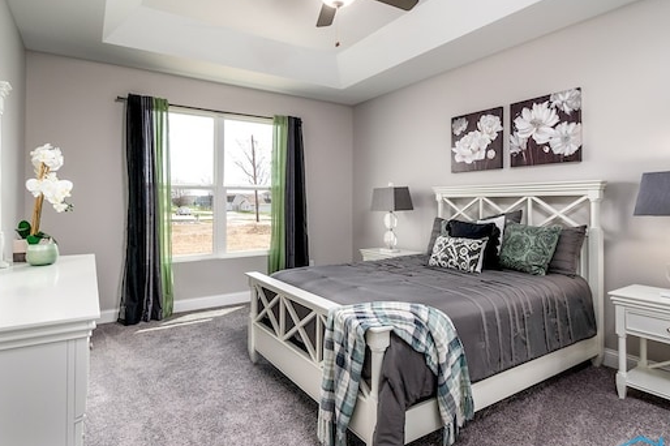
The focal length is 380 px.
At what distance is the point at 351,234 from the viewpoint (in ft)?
18.3

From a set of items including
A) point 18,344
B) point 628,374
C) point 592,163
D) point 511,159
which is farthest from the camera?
point 511,159

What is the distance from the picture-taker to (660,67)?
2.61m

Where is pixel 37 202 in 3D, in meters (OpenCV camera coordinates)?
(-1.74, -0.12, 2.25)

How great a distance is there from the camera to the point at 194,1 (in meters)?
3.25

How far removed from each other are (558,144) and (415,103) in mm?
1787

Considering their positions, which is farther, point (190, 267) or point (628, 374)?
point (190, 267)

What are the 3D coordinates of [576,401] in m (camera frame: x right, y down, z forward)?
(1.47, 1.08, 2.33)

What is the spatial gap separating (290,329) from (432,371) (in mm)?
1114

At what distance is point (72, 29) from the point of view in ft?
10.2

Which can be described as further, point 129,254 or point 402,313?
point 129,254

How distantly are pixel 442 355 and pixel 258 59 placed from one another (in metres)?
3.50

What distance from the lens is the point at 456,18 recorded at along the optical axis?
3214 millimetres

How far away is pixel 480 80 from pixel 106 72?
375cm

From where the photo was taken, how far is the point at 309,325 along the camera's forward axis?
7.54 ft

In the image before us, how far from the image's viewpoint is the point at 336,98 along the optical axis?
16.8 feet

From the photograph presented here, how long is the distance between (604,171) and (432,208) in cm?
174

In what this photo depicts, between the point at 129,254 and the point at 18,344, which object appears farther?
the point at 129,254

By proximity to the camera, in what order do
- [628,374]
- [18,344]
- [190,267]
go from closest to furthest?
1. [18,344]
2. [628,374]
3. [190,267]

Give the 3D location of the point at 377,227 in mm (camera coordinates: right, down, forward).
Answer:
(573, 60, 5159)

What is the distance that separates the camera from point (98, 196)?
3.85 metres

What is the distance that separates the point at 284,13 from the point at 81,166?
96.8 inches

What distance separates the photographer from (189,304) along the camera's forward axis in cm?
432
